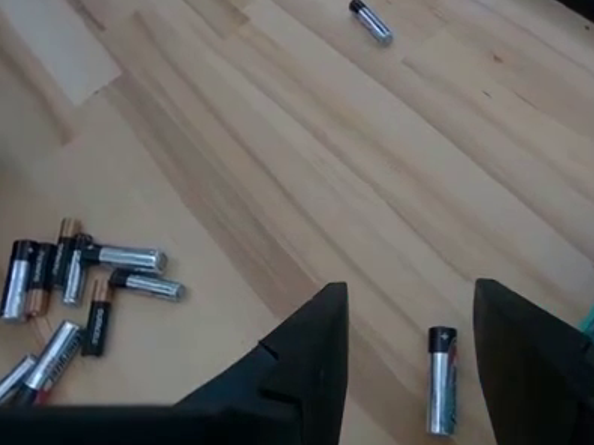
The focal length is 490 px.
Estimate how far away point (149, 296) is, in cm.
27.8
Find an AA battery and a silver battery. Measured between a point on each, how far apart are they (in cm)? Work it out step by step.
AA battery: pixel (441, 409), depth ≈ 22.4 cm
Silver battery: pixel (12, 379), depth ≈ 26.0 cm
Difference in the image plane ≈ 22.3 cm
Depth difference = 26.0 − 22.4 = 3.6 cm
Straight-line distance = √(difference in the image plane² + depth difference²) = √(22.3² + 3.6²) = 22.6 cm
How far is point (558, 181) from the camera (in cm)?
27.4
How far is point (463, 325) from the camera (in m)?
0.248
